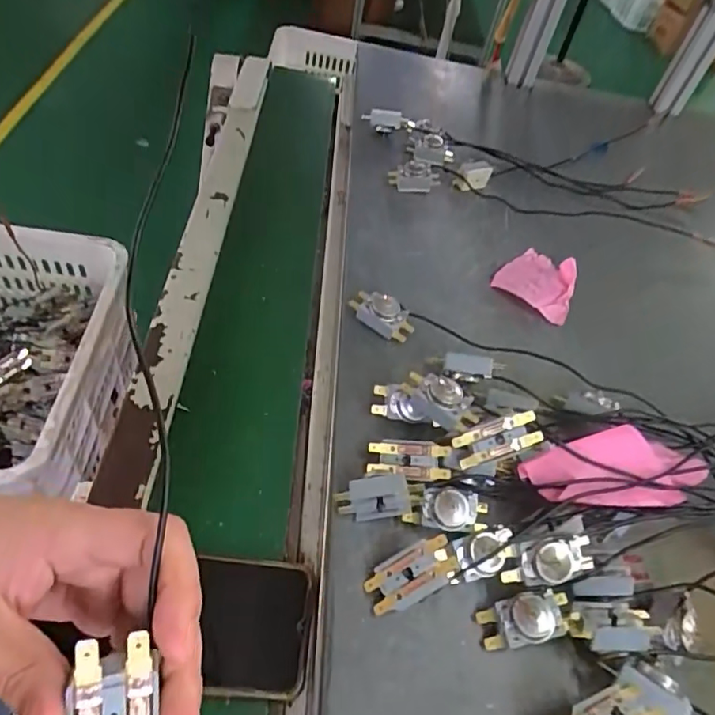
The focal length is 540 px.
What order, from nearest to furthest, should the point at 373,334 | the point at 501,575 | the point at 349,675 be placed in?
1. the point at 349,675
2. the point at 501,575
3. the point at 373,334

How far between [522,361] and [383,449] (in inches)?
5.68

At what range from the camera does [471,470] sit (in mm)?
372

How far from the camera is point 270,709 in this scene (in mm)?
315

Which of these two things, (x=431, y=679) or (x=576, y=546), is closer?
(x=431, y=679)

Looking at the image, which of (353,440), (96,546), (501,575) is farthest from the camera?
(353,440)

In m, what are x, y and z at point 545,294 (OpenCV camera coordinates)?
(0.191, -0.064, 0.546)

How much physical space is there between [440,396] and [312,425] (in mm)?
119

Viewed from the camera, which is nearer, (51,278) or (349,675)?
(349,675)

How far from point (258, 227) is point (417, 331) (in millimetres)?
210

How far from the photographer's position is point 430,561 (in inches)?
12.94

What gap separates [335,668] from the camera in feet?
1.020

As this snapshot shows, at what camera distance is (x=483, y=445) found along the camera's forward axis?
370 millimetres

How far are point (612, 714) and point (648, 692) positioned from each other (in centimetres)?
3.3

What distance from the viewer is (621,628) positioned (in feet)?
1.074

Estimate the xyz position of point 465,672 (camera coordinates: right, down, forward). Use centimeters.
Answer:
(6.4, 18.8, 32.0)

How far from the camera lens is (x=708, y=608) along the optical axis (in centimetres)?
37.1

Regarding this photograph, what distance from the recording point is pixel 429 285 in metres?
0.532

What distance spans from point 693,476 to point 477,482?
15.3cm

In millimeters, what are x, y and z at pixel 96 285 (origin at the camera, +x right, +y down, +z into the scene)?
(-357, -99, 735)

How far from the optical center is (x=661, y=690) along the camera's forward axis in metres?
0.304

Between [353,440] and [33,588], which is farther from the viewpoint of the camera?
[353,440]

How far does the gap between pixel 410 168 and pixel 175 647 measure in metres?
0.560
